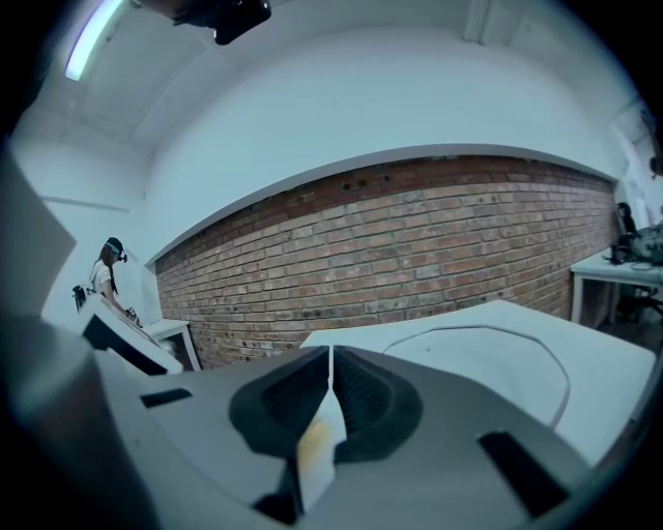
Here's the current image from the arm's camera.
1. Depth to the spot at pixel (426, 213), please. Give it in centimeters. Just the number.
61.9
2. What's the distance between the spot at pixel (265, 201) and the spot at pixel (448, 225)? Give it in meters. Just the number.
0.945
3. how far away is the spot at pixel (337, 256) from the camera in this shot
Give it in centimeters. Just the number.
72.2
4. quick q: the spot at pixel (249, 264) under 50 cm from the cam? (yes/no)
no
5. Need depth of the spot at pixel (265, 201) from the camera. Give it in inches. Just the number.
32.0
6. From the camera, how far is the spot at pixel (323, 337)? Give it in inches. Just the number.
21.6
